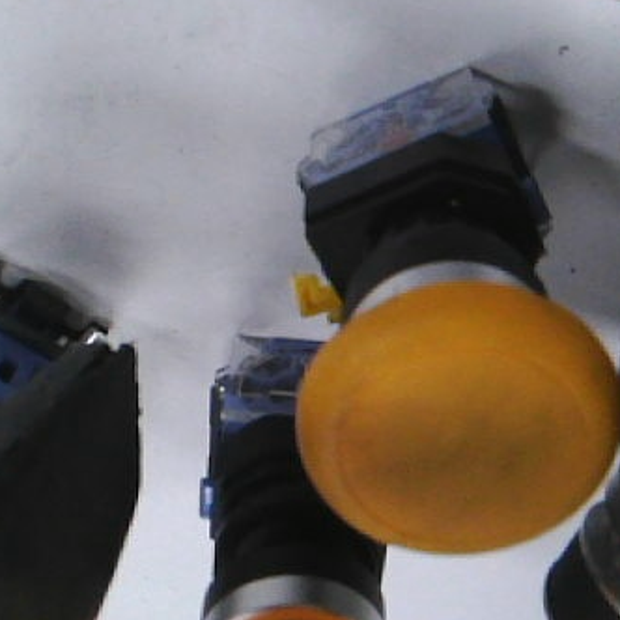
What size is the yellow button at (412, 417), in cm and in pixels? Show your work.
Actual size ≈ 3.7 cm
Edge pixels: (297, 417), (619, 417)
Apparent size = 619 - 297 = 322 px
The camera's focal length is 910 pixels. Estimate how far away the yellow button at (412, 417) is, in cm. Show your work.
Distance = focal length · actual size / apparent size = 910 · 3.7 / 322 = 10.5 cm
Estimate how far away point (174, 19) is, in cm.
16.1
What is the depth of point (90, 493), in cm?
9.9
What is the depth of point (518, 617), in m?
0.228
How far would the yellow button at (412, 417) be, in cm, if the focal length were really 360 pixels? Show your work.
Distance = focal length · actual size / apparent size = 360 · 3.7 / 322 = 4.1 cm
